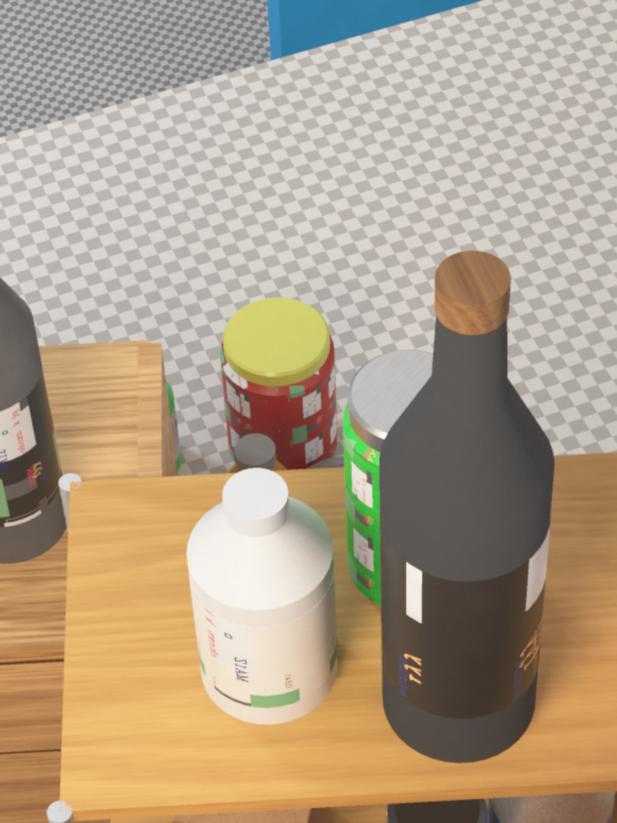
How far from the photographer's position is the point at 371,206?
2.00 meters

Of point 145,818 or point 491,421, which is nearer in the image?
point 491,421

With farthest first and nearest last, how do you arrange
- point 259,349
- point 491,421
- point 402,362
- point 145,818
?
point 259,349
point 145,818
point 402,362
point 491,421

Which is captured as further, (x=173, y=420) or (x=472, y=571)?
(x=173, y=420)

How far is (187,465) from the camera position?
1818mm

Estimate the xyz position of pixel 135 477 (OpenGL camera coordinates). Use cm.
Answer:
(-11.7, -4.4, -151.7)

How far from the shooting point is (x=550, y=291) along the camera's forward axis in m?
1.93

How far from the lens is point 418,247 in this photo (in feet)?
6.46

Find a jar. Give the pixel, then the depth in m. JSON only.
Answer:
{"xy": [281, 380], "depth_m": 1.707}

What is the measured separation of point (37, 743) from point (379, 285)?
0.60 metres

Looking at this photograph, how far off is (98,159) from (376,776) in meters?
1.07

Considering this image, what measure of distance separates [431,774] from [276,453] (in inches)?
27.54

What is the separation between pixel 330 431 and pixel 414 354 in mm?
709

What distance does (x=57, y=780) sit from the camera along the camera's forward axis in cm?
153.4

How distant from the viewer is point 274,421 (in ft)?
5.70

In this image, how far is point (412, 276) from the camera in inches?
76.62

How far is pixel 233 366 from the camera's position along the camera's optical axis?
67.68 inches

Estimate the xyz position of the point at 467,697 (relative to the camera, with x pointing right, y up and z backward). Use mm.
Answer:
(74, -133, -1048)
